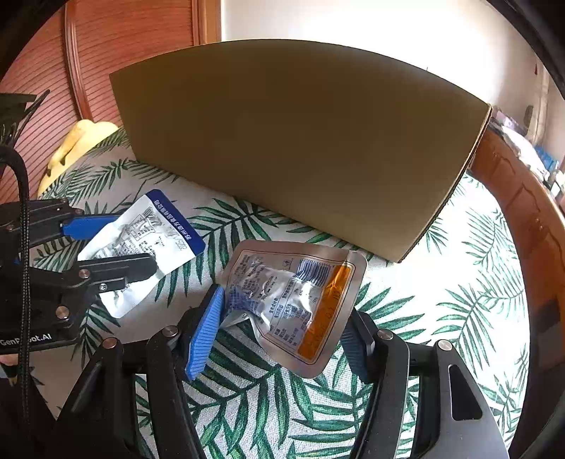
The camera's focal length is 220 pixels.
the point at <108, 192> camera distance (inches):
7.3
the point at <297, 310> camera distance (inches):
3.8
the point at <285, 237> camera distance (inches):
6.1
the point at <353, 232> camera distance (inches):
5.5
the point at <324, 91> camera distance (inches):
3.2
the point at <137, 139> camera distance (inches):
7.4
